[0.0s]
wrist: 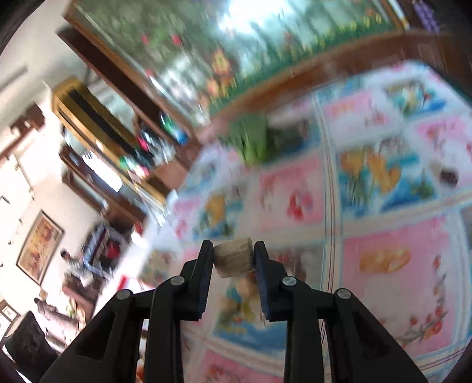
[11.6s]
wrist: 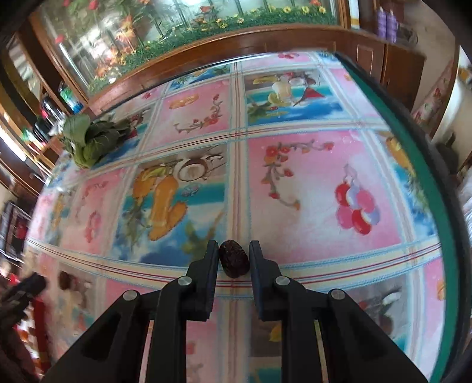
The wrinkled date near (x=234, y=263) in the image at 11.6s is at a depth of 11.0 cm.
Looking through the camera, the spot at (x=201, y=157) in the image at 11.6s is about 18.6 cm away.
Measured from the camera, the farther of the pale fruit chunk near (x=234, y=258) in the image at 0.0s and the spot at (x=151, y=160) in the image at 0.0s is the spot at (x=151, y=160) in the image at 0.0s.
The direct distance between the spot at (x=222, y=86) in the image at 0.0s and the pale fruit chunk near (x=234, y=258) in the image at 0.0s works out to 125.8 cm.
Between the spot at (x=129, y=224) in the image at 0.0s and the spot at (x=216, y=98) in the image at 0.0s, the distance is 341.5 cm.
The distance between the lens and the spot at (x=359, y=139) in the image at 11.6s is 15.0 cm.
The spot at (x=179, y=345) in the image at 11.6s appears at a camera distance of 4.2 cm.
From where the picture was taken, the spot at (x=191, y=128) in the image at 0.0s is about 139.8 cm away.
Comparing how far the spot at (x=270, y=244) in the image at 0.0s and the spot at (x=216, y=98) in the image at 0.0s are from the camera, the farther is the spot at (x=216, y=98) in the image at 0.0s.
